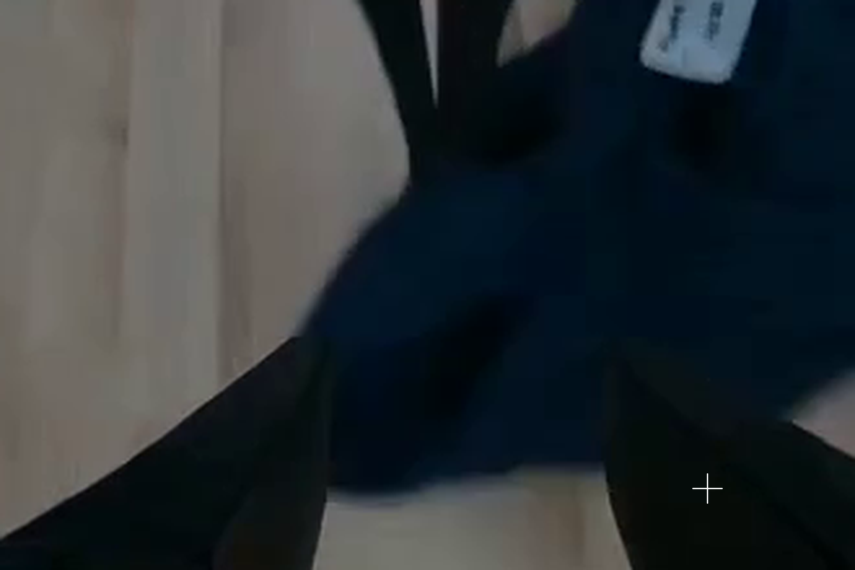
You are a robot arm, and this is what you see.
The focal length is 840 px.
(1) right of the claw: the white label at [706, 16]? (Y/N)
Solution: Y
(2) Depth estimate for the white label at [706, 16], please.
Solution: 32.1 cm
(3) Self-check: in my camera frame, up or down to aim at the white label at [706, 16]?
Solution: Up
